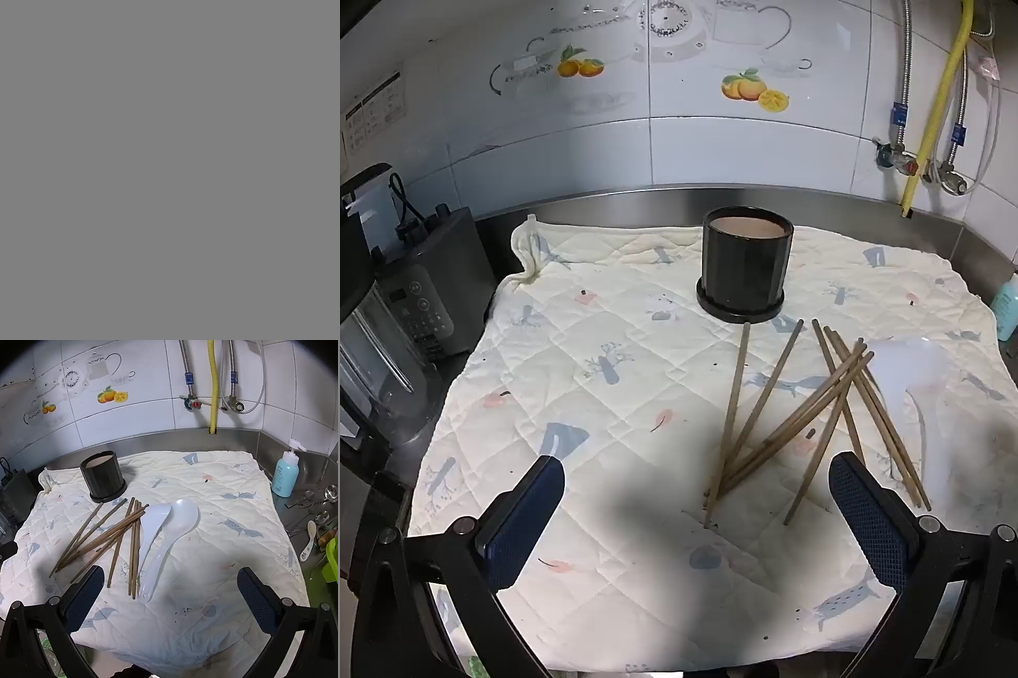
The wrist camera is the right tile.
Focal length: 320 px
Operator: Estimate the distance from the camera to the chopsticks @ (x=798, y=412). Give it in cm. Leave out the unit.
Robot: 27.7
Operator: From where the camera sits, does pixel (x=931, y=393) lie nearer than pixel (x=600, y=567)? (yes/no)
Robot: no
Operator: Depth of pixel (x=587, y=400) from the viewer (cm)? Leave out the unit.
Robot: 30.1
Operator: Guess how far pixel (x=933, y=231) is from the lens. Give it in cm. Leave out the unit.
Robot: 47.0
